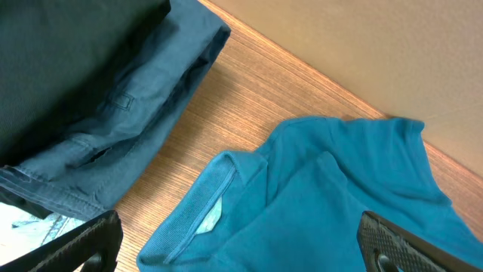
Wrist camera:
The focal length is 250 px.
**Question:** distance from camera to the blue fabric @ (76,178) in cm?
**Answer:** ~20.4 centimeters

**Question:** Give me the side offset to the blue fabric @ (76,178), measured from the fingertips. Measure in cm.
**Answer:** 13.8 centimeters left

